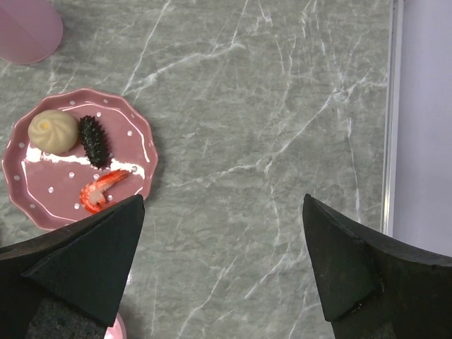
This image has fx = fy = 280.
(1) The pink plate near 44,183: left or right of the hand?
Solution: left
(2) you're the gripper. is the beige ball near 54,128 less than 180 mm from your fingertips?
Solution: no
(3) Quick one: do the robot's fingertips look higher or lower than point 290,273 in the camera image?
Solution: higher
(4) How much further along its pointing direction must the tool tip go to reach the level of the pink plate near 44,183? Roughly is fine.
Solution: 14 cm
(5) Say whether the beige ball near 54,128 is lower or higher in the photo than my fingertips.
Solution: higher
